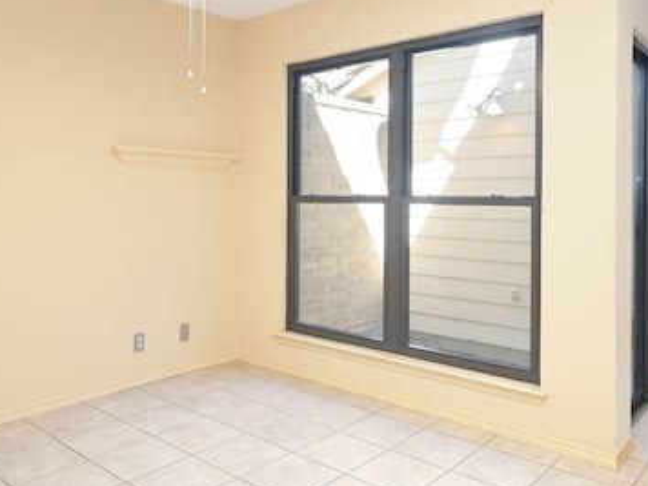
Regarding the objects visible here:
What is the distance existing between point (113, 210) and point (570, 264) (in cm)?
277

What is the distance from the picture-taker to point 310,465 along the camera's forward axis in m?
2.83

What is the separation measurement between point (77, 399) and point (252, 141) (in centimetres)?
211

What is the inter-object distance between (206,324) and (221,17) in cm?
235

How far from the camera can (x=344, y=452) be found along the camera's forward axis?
2.96 m

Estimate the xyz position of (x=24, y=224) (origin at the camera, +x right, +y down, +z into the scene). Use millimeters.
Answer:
(-1721, -118, 3379)

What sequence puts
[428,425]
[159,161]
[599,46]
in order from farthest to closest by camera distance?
1. [159,161]
2. [428,425]
3. [599,46]

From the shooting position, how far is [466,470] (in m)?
2.74

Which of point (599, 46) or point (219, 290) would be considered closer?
point (599, 46)

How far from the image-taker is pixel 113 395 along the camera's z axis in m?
3.81

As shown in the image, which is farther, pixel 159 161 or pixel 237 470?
pixel 159 161

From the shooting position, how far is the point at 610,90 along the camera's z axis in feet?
8.46

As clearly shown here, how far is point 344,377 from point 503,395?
115cm

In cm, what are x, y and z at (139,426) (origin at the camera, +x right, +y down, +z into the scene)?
(-101, 100, 332)

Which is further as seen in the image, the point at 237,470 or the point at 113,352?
the point at 113,352

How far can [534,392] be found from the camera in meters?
2.95

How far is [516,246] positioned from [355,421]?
5.07 feet

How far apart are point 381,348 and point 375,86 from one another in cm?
180

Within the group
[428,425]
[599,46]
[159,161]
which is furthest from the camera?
[159,161]

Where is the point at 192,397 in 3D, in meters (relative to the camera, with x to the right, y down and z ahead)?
(-0.83, 0.96, 3.76)

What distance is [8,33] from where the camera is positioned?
10.5ft

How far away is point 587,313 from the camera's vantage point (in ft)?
9.03

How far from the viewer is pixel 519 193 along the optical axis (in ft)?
11.9
